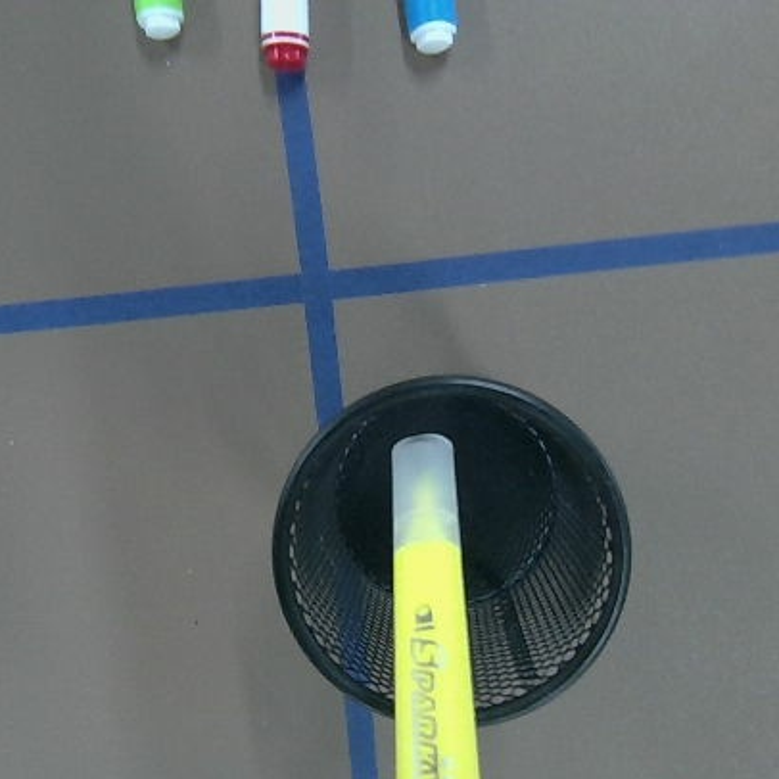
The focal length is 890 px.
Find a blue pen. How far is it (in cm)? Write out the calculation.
Location: (430, 33)
Endpoints: (407, 27), (455, 27)
Size in pixels = 455 - 407 = 48 px
Actual size ~ 1.5 cm
Distance = focal length * actual size / size in pixels = 890 * 1.5 / 48 = 27.8 cm
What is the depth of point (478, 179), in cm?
30.3
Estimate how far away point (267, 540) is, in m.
0.323
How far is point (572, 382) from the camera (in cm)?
31.0
